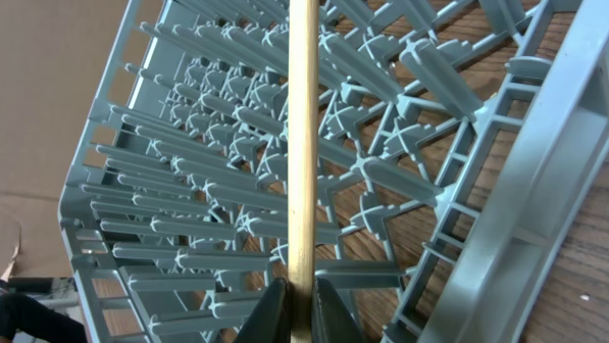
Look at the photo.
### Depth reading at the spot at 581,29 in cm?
In camera coordinates, the spot at 581,29 has a depth of 9.2 cm.

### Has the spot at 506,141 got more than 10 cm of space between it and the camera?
yes

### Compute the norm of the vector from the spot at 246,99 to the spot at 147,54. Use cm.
The 3D distance between the spot at 246,99 and the spot at 147,54 comes to 20.7 cm.

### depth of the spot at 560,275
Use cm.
The estimated depth of the spot at 560,275 from the camera is 16.2 cm.

